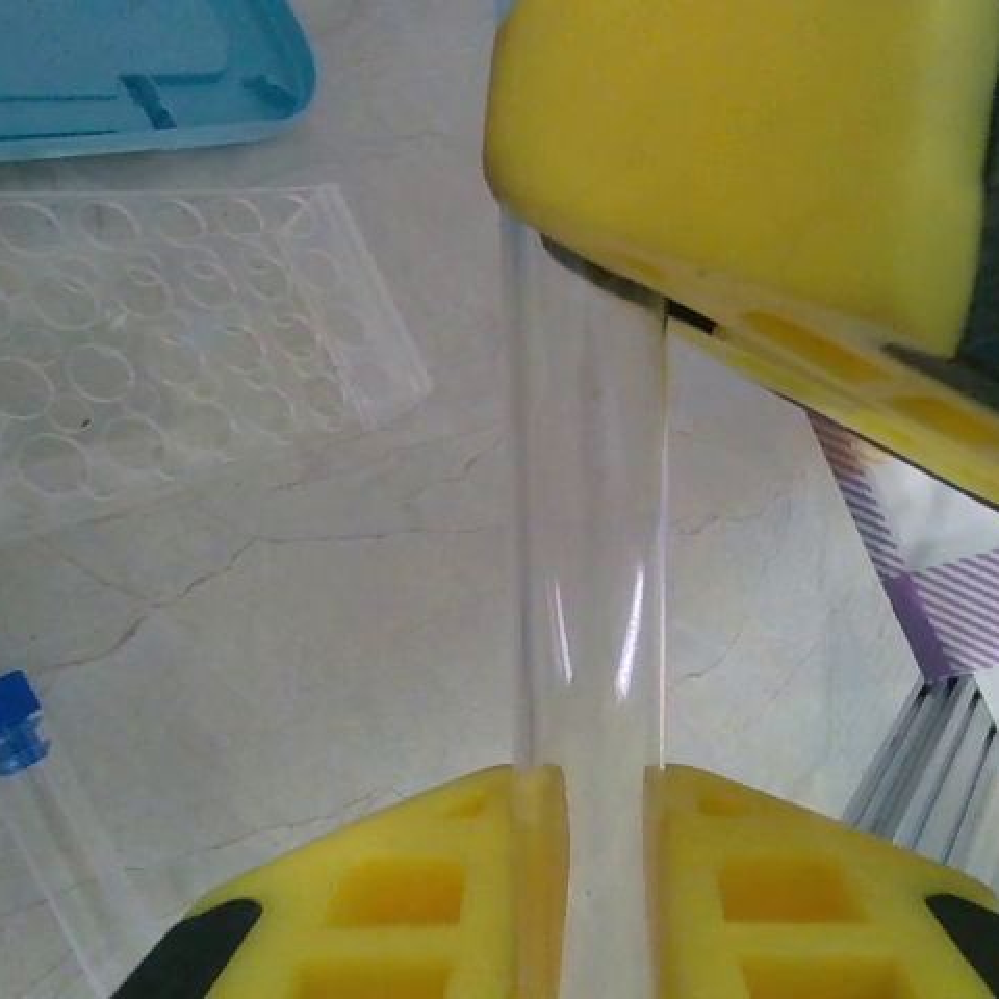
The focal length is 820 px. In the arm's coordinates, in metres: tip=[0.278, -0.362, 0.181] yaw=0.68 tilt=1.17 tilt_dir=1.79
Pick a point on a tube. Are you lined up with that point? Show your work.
Tube: pixel (585, 327)
Spot straight below the gripper: (94, 891)
Offset right in the image ≈ -0.032 m, ignoring height (the point only appears right of the landing spot because of the viewpoint)
Offset up in the image ≈ 0.032 m
Image right, in the arm's axes = (cos(yaw), sin(yaw)) = (cos(0.68), sin(0.68)) = (0.778, 0.629)
Image up, in the arm's axes = (-sin(yaw), cos(yaw)) = (-0.629, 0.778)
Move = offset right * image right + offset up * image up = -0.032 * (0.778, 0.629) + 0.032 * (-0.629, 0.778) = (-0.045, 0.005) m
Target = tip + move = (0.278, -0.362) + (-0.045, 0.005) = (0.233, -0.357) m
Length of the move = sqrt((-0.045)^2 + 0.005^2) = 0.045 m
Lined up (within 0.02 m)? 0.045 >= 0.02, so no
